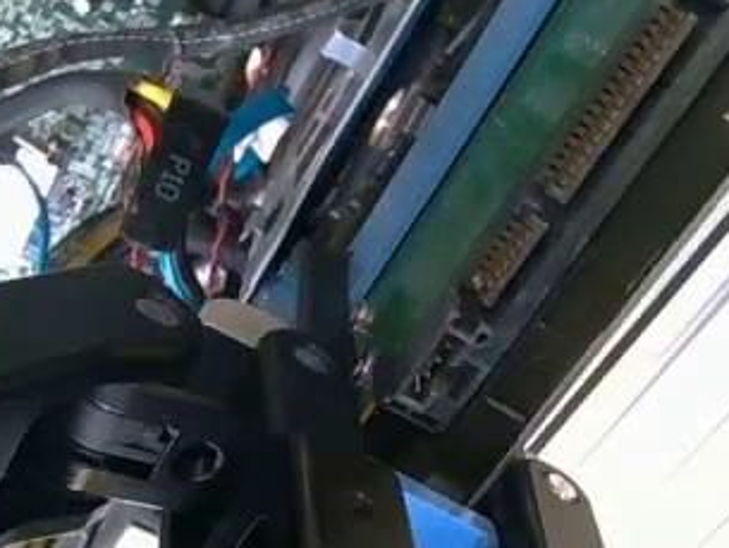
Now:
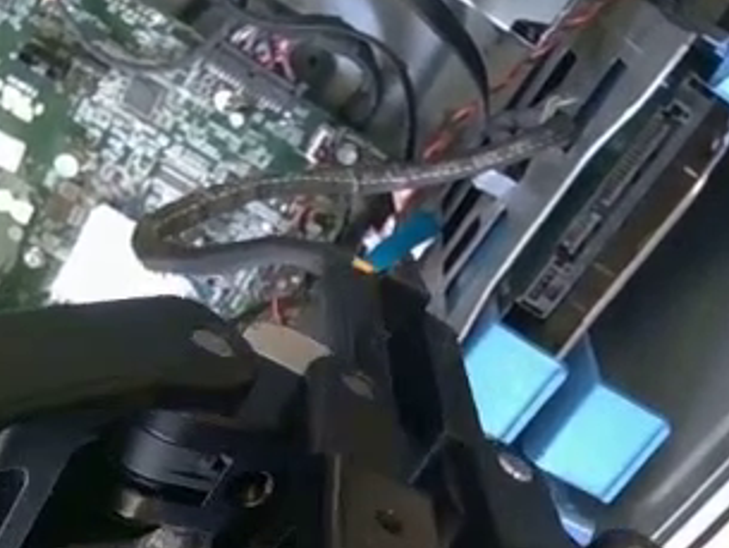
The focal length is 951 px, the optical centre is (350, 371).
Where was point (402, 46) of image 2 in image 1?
out of view
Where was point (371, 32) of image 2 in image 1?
out of view
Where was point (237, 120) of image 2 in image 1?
[84, 8]
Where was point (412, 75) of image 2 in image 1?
out of view
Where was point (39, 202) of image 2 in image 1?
out of view
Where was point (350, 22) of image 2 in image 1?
out of view
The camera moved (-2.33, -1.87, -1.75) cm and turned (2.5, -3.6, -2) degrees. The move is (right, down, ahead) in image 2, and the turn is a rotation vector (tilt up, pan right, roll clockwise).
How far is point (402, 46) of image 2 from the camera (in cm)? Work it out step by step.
In image 1: out of view, so can't triangulate
Estimated depth ≈ 32.7 cm
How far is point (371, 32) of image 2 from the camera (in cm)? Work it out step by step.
In image 1: out of view, so can't triangulate
Estimated depth ≈ 32.5 cm
